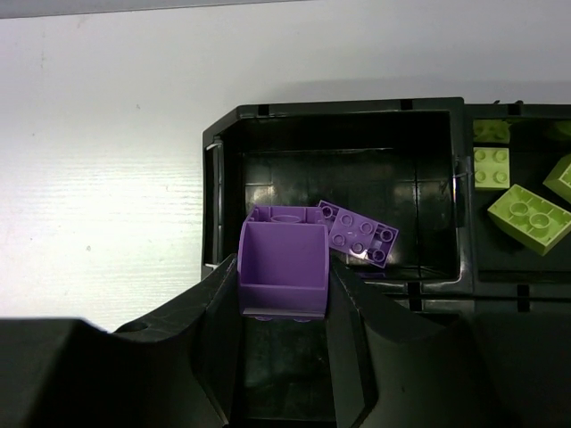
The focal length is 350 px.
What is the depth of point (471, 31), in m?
0.301
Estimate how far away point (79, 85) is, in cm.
31.5
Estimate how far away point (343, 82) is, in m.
0.303
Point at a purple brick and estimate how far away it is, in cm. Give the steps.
Pixel: (359, 236)
Endpoints: (345, 252), (360, 215)
Apparent span = √((360 - 345)² + (252 - 215)²) = 40 px
Real span ≈ 3.0 cm
Distance = focal length · real span / apparent span = 350 · 3.0 / 40 = 26.2 cm
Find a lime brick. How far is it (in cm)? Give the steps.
Pixel: (526, 216)
Endpoints: (517, 239), (542, 198)
Apparent span = √((542 - 517)² + (239 - 198)²) = 48 px
Real span ≈ 3.5 cm
Distance = focal length · real span / apparent span = 350 · 3.5 / 48 = 25.5 cm
